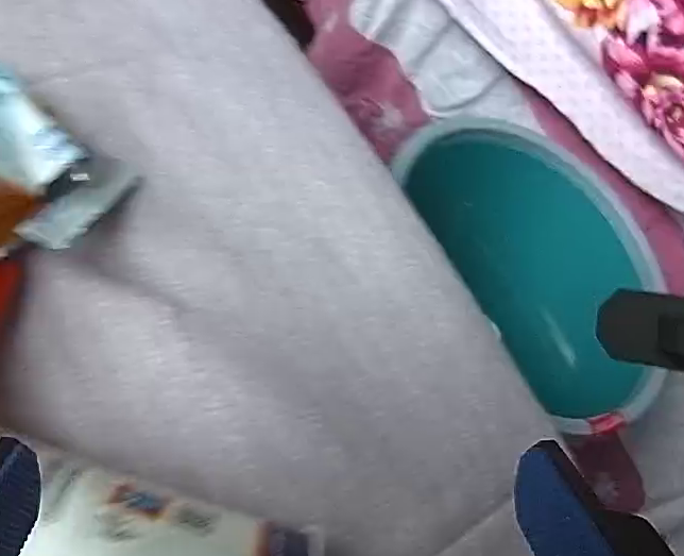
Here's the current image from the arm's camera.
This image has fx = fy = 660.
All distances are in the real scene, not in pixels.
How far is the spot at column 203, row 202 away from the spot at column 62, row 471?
It's about 5.4 inches.
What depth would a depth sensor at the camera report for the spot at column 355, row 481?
I'd say 9.2 inches.
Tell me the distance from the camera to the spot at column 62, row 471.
Close to 6.4 inches.
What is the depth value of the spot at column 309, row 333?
Around 10.1 inches.
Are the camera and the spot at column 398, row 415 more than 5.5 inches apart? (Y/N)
Y
